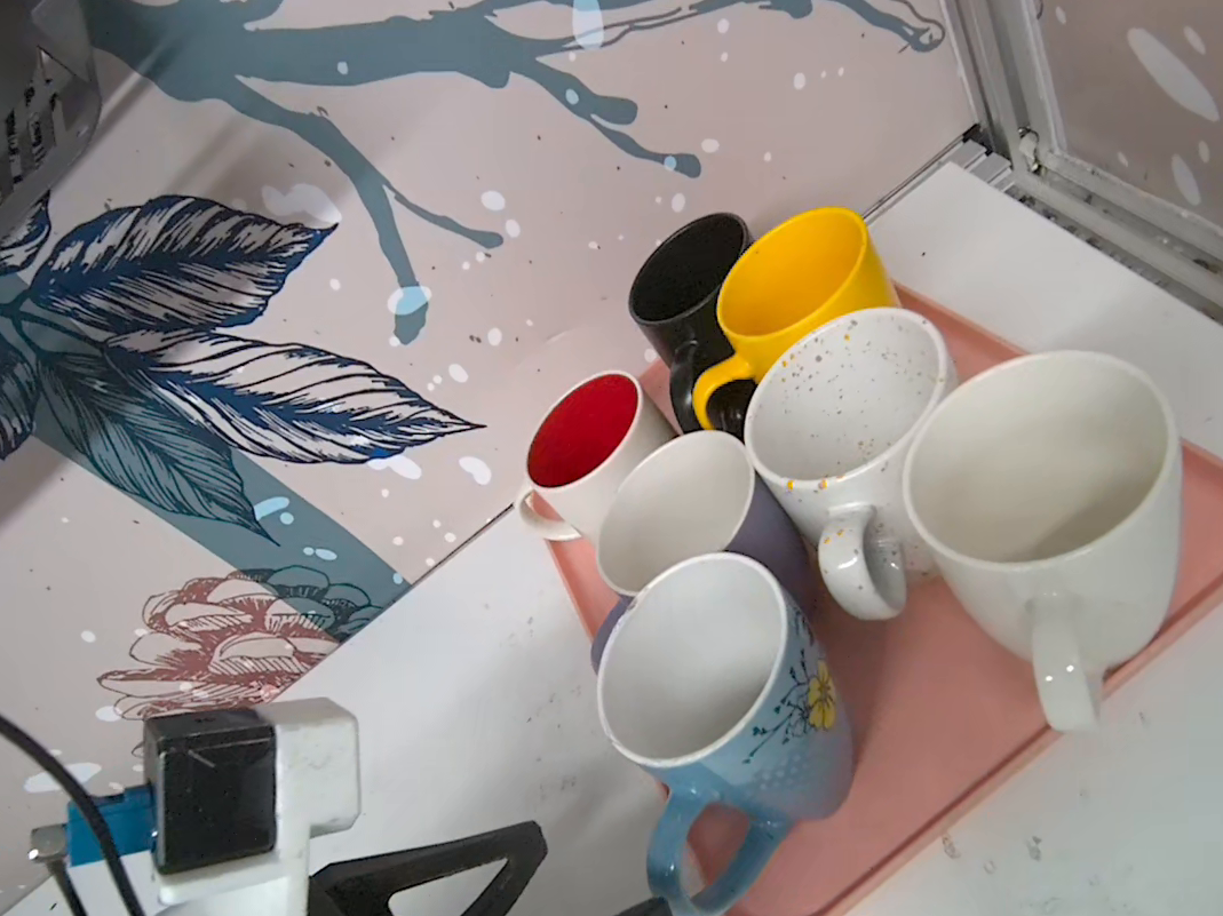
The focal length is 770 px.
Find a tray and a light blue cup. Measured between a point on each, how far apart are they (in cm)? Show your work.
Tray: pixel (946, 738), depth ≈ 32.3 cm
Light blue cup: pixel (688, 676), depth ≈ 32.8 cm
Difference across the image ≈ 11.1 cm
Depth difference = 32.8 - 32.3 = 0.5 cm
Distance = √(difference across the image² + depth difference²) = √(11.1² + 0.5²) = 11.1 cm
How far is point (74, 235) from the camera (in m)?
0.464
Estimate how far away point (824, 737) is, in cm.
29.3
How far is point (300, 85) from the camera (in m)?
0.448
